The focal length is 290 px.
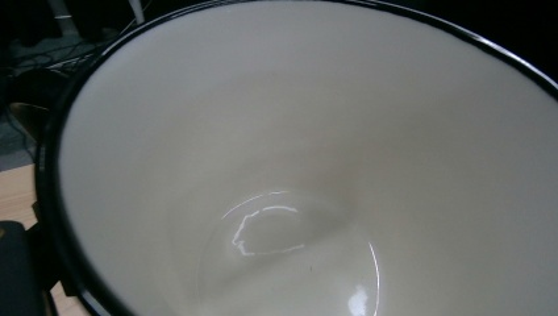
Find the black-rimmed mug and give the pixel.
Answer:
(277, 163)

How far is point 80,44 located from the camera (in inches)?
69.08

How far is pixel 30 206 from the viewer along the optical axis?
0.223 m

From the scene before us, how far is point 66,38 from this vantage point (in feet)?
5.811

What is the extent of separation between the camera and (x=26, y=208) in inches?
8.74
